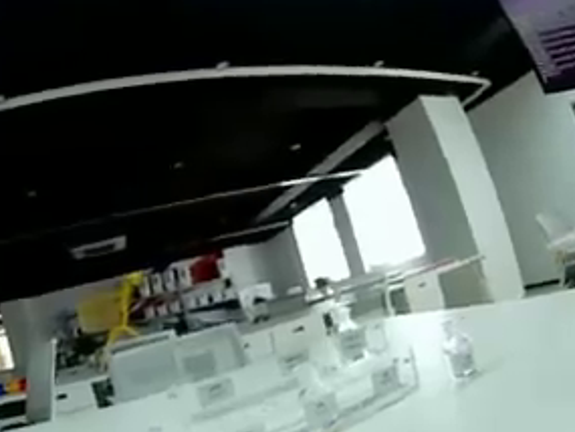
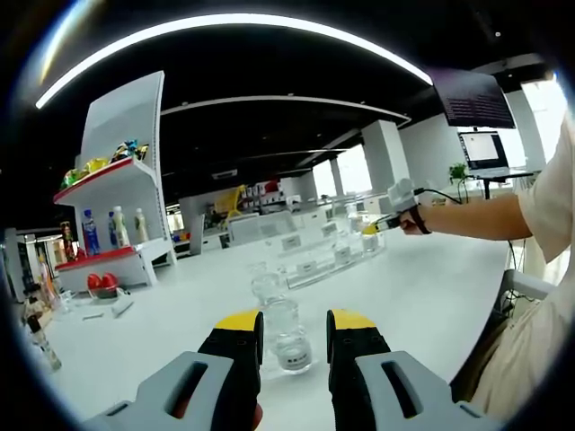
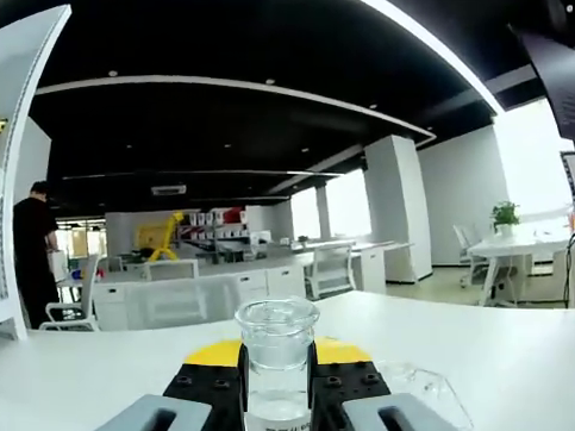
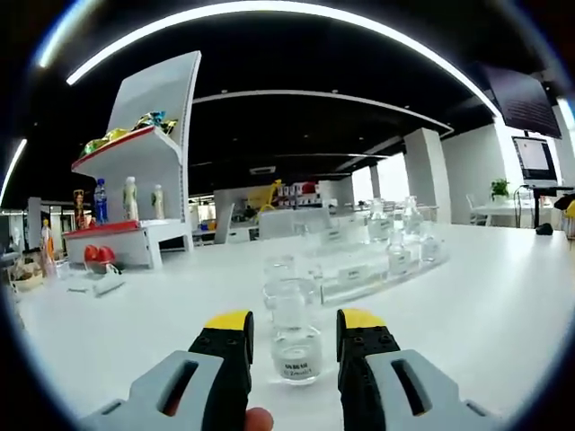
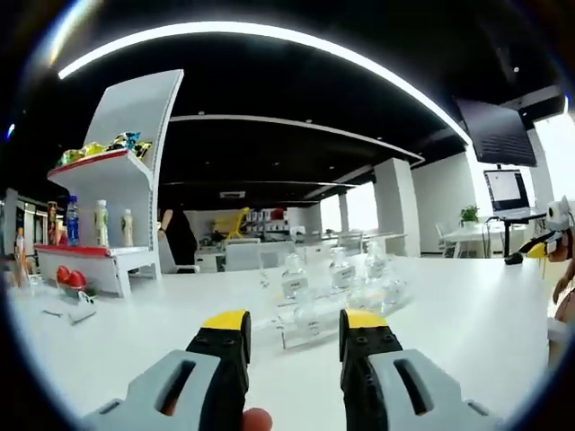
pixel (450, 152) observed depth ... 353 cm
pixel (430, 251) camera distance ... 422 cm
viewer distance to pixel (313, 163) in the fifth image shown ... 447 cm
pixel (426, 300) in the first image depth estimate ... 333 cm
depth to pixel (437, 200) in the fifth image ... 404 cm
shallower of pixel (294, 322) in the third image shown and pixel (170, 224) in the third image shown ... pixel (294, 322) in the third image shown
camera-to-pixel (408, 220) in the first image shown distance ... 537 cm
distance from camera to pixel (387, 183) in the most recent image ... 416 cm
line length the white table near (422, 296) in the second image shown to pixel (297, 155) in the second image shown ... 553 cm
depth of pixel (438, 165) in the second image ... 377 cm
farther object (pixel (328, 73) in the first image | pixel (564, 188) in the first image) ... pixel (564, 188) in the first image
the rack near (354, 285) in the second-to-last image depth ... 28 cm
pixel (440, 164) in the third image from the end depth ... 439 cm
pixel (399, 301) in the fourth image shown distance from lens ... 23 cm
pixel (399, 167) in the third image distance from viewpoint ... 395 cm
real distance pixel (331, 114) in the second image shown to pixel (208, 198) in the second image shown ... 425 cm
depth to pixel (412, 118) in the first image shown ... 477 cm
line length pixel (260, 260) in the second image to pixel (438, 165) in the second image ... 522 cm
